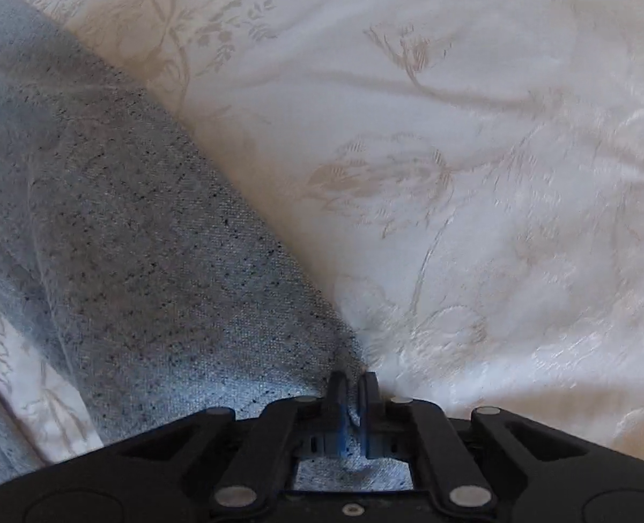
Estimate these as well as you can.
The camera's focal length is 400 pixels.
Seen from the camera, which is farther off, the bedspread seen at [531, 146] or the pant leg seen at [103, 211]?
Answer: The bedspread
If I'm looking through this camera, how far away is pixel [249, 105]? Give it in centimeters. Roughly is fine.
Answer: 17 cm
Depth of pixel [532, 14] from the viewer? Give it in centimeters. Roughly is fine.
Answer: 19 cm
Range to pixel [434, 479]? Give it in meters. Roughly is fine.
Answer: 0.06 m
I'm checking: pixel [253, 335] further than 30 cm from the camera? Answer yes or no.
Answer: No
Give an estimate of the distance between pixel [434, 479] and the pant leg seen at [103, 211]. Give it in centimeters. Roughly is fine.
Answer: 15 cm
